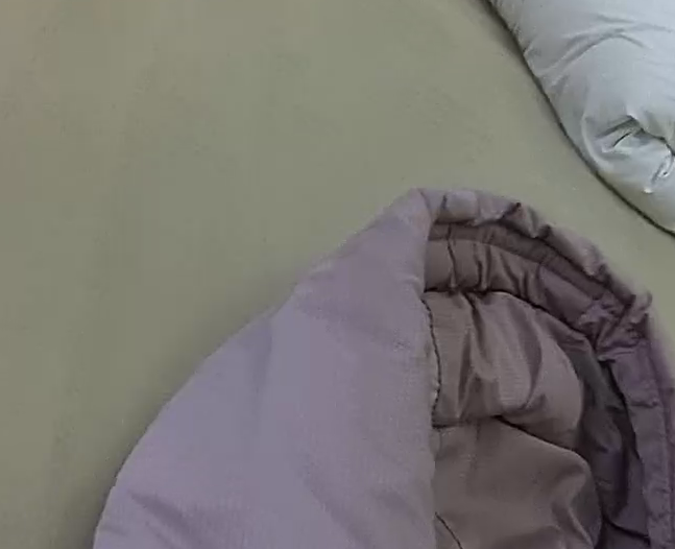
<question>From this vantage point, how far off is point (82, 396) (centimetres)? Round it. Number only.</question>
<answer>17</answer>
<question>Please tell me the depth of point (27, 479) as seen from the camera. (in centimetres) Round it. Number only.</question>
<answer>14</answer>
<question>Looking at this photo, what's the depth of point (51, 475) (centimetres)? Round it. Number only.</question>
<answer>15</answer>
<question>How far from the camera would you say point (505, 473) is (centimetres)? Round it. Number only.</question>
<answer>20</answer>
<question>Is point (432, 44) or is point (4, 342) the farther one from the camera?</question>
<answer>point (432, 44)</answer>
